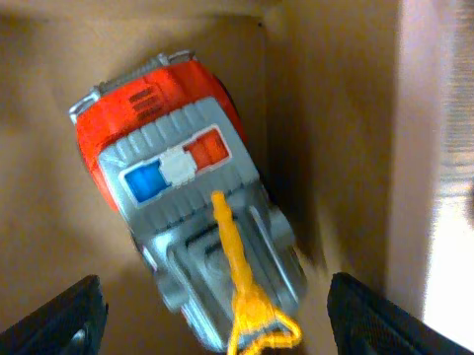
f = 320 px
Input: If I wanted my jaws lined up with the yellow toy @ (255, 311), how far would I slide sideways in cm? Count left as positive.
Output: -1.1
Input: At what distance from the camera does the yellow toy @ (255, 311) appear in cm?
Output: 9.2
